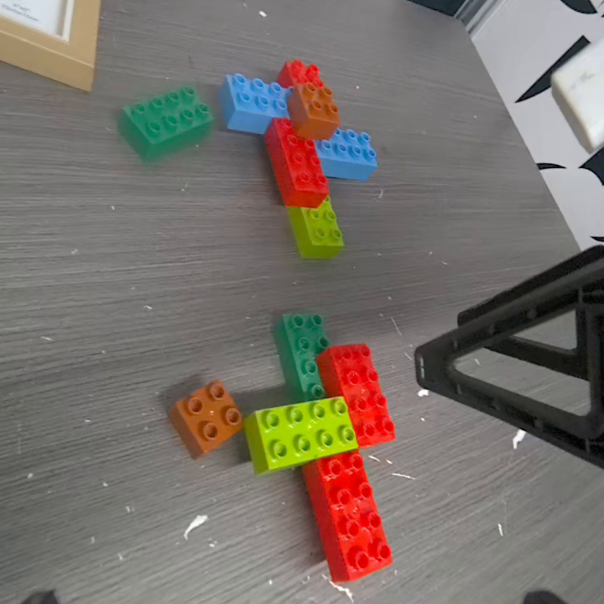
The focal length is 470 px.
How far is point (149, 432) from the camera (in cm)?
27.3
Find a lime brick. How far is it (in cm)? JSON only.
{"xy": [295, 433], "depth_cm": 27.5}
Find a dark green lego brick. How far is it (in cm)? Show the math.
Pixel: (164, 125)
Opposite edges: (125, 138), (209, 108)
Span in the image = sqrt((209 - 125)**2 + (138 - 108)**2) = 89 px
Actual span ~ 6.7 cm
Depth = focal length * actual span / span in the image = 470 * 6.7 / 89 = 35.4 cm
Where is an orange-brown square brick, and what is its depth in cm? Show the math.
Pixel: (206, 418)
Opposite edges: (179, 435), (234, 402)
Span in the image = sqrt((234 - 179)**2 + (435 - 402)**2) = 64 px
Actual span ~ 3.6 cm
Depth = focal length * actual span / span in the image = 470 * 3.6 / 64 = 26.4 cm
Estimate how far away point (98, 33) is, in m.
0.37
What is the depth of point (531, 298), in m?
0.17
